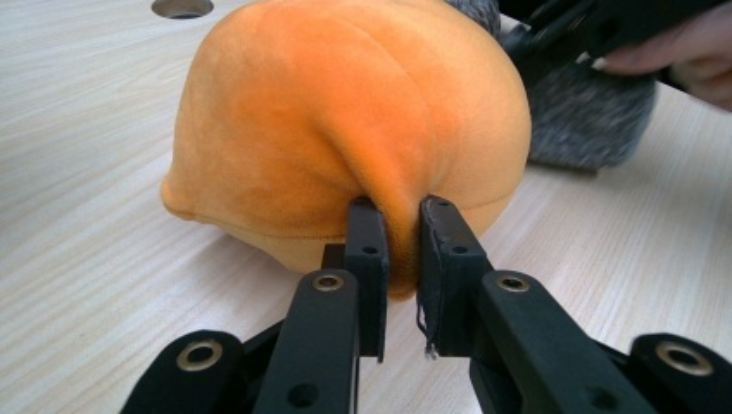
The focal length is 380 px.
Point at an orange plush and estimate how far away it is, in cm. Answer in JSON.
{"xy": [346, 130], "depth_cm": 9.0}
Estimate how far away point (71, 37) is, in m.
0.269
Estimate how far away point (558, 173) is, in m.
0.237
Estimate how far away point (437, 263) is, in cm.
7.9
